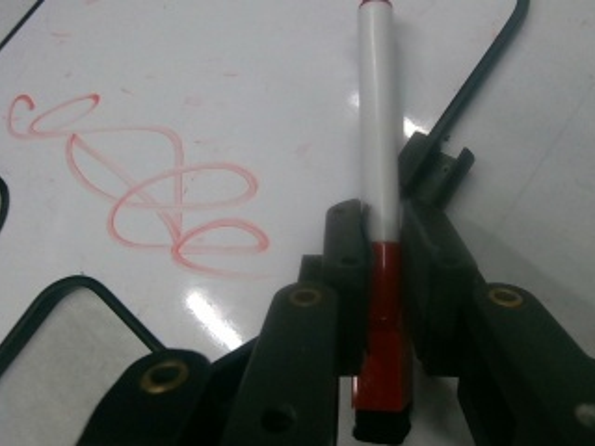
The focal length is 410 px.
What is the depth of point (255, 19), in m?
0.150
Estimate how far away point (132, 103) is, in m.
0.153
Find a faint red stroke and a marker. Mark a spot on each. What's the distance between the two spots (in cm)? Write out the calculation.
Faint red stroke: at (186, 246), depth: about 12.7 cm
Marker: at (380, 385), depth: about 8.4 cm
Gap in the image plane: about 6.3 cm
Depth gap = 12.7 - 8.4 = 4.3 cm
Distance = sqrt(gap in the image plane^2 + depth gap^2) = sqrt(6.3^2 + 4.3^2) = 7.6 cm
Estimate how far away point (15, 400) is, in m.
0.130
